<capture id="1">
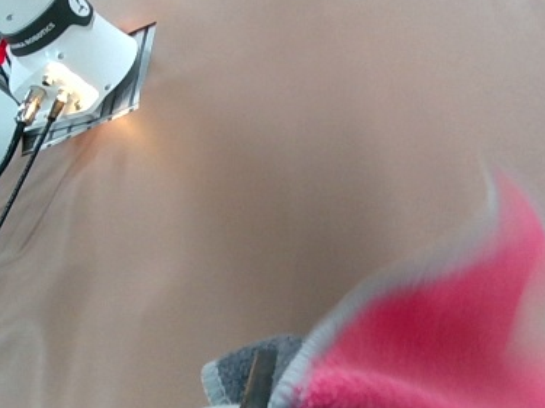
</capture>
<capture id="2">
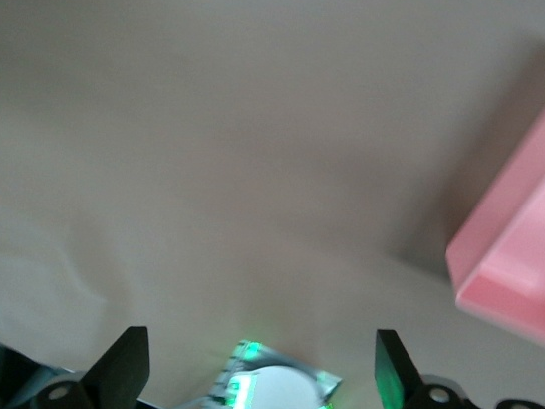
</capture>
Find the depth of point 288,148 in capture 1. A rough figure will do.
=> Roughly 61 centimeters.
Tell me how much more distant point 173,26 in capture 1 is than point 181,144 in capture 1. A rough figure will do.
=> Roughly 16 centimeters.
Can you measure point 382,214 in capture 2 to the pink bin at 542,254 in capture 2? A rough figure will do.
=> Roughly 24 centimeters.
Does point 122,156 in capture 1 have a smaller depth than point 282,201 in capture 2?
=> No.
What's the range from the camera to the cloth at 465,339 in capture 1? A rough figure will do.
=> Roughly 18 centimeters.
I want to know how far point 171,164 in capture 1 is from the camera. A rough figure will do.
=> Roughly 70 centimeters.
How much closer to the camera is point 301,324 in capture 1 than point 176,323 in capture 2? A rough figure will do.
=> 20 centimeters.
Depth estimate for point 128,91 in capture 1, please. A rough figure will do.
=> Roughly 84 centimeters.
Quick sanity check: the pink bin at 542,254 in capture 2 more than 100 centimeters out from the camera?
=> No.
